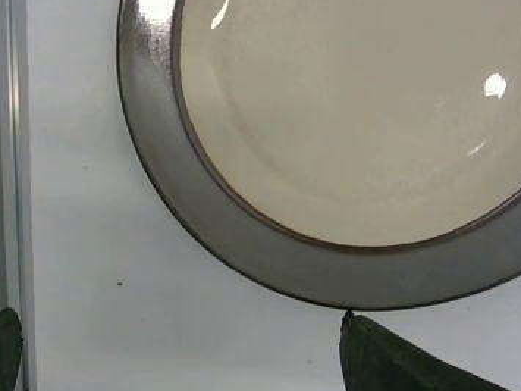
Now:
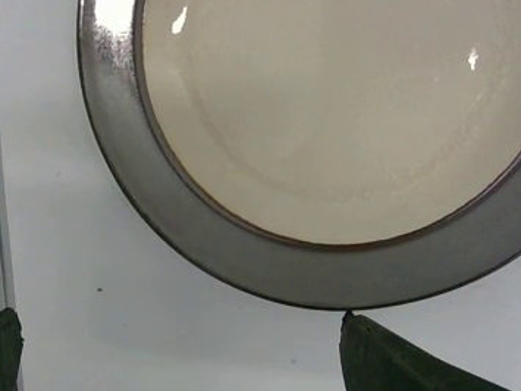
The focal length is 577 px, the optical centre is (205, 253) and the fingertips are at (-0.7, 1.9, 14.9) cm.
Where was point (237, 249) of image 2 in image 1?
[261, 246]
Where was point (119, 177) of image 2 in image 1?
[150, 170]
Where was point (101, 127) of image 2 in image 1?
[136, 120]
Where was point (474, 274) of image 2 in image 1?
[494, 280]
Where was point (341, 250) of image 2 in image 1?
[364, 252]
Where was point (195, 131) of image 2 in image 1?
[226, 130]
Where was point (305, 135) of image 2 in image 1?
[335, 139]
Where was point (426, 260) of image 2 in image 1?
[447, 264]
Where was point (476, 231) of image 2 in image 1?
[499, 238]
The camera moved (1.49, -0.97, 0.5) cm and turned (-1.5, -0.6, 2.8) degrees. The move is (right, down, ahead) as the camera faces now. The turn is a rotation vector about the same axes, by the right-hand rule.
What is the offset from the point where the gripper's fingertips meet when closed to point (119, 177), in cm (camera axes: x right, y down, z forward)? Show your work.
Same point in image 1: (150, 170)
Lens distortion: small
Corrected for the turn = (150, 170) rotated by (1.5, 0.6, -2.8) degrees = (152, 157)
Parallax in x = 152 − 119 = 33 px
Pixels from centre = 152 − 205 = -53 px
Depth = (focal length × move right − pixels from centre × move ahead) / parallax = (577 × 1.49 − (-53) × 0.5) / 33 = (859.73 − (-26.5)) / 33 = 886.23 / 33 = 26.9 cm
Right of the camera = (x − centre x) × depth / focal length = (119 − 205) × 26.9 / 577 = -4.0 cm
Down from the camera = (y − centre y) × depth / focal length = (177 − 253) × 26.9 / 577 = -3.5 cm
Offset = (right, down, depth) − fingertips = (-4.0, -3.5, 26.9) − (-0.7, 1.9, 14.9) = (-3.3, -5.4, 12.0) cm
Would the fingertips close on that exact spot? no
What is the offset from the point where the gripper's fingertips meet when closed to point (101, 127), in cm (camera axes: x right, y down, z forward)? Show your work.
Same point in image 1: (136, 120)
Lens distortion: small
Corrected for the turn = (136, 120) rotated by (1.5, 0.6, -2.8) degrees = (135, 108)
Parallax in x = 135 − 101 = 34 px
Pixels from centre = 135 − 205 = -70 px
Depth = (focal length × move right − pixels from centre × move ahead) / parallax = (577 × 1.49 − (-70) × 0.5) / 34 = (859.73 − (-35)) / 34 = 894.73 / 34 = 26.3 cm
Right of the camera = (x − centre x) × depth / focal length = (101 − 205) × 26.3 / 577 = -4.7 cm
Down from the camera = (y − centre y) × depth / focal length = (127 − 253) × 26.3 / 577 = -5.7 cm
Offset = (right, down, depth) − fingertips = (-4.7, -5.7, 26.3) − (-0.7, 1.9, 14.9) = (-4.0, -7.6, 11.4) cm
Would the fingertips close on that exact spot? no
